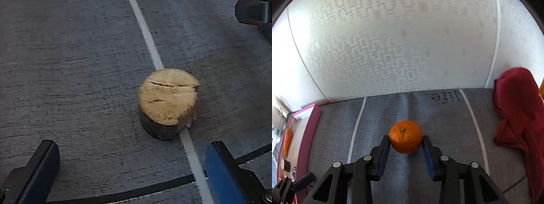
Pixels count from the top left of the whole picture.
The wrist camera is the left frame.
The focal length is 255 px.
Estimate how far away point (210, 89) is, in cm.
15.4
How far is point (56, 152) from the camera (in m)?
0.111
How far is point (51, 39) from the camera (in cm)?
17.9
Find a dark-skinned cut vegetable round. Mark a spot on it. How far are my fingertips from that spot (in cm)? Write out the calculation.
Where the fingertips would meet: pixel (131, 142), depth ~ 13.1 cm
Dark-skinned cut vegetable round: pixel (168, 104), depth ~ 12.3 cm
Forward = object depth - fingertip depth = 12.3 - 13.1 = -0.8 cm
Right of the fingertips ~ 1.8 cm
Down from the fingertips ~ -2.1 cm
Total distance = sqrt(forward**2 + right**2 + down**2) = sqrt((-0.8)**2 + 1.8**2 + (-2.1)**2) = 2.9 cm
